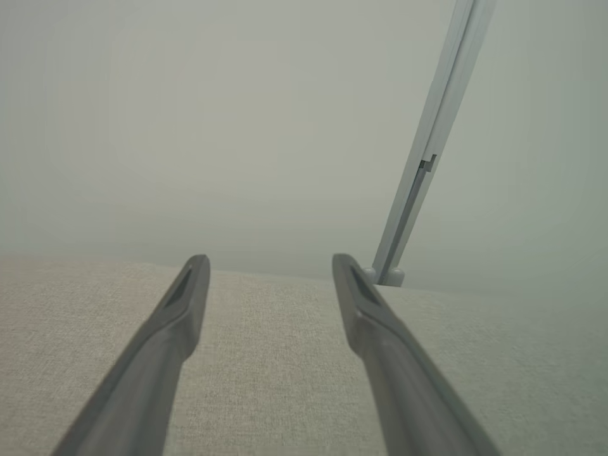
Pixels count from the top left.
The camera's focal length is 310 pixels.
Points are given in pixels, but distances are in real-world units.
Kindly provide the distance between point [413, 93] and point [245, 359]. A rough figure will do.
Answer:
55 cm
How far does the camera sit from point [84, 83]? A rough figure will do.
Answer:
49 cm
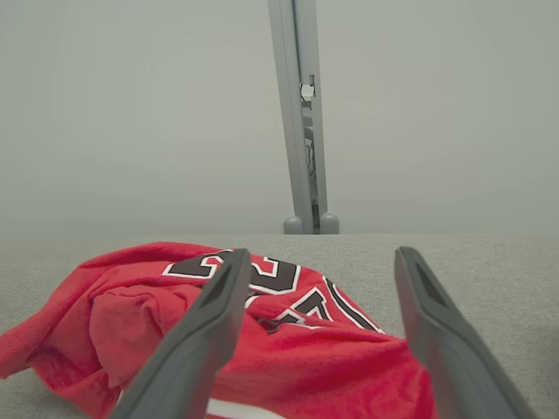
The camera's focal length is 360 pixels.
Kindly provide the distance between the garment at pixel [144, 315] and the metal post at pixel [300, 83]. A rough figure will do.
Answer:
53 cm
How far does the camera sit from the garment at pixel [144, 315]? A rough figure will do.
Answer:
17 cm
